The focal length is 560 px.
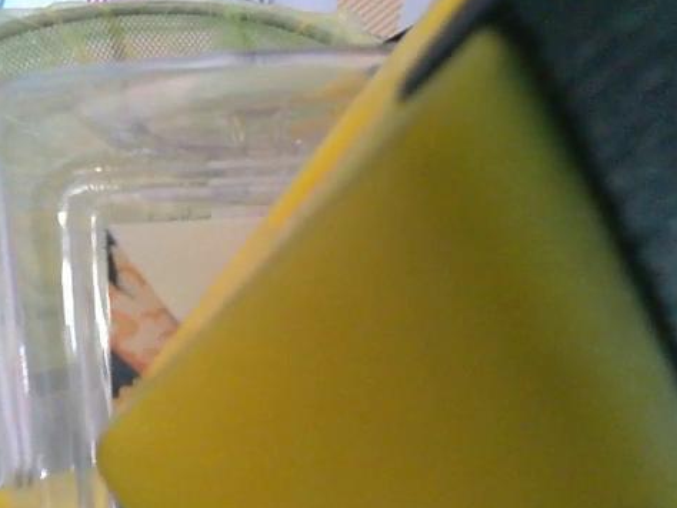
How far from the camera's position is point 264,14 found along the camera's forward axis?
0.387 meters

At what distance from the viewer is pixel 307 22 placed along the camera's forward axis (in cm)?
37.7

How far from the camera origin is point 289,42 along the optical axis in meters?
0.386

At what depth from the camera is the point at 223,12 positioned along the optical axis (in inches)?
15.36

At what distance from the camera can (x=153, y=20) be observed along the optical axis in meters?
0.388
